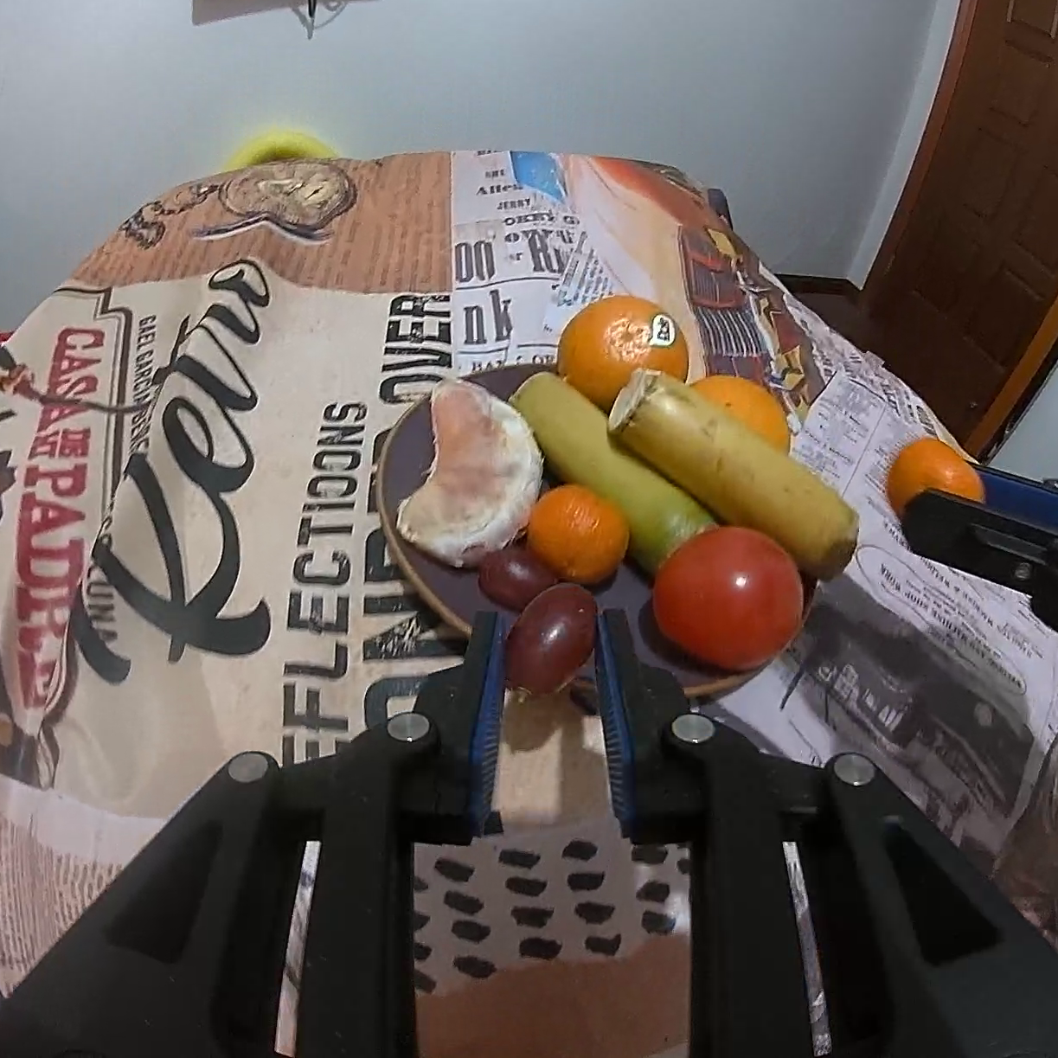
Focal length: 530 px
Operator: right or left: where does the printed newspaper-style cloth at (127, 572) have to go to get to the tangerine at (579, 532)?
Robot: Right
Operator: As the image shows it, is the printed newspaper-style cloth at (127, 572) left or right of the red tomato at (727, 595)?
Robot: Left
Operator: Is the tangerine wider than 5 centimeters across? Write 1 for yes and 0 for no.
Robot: 0
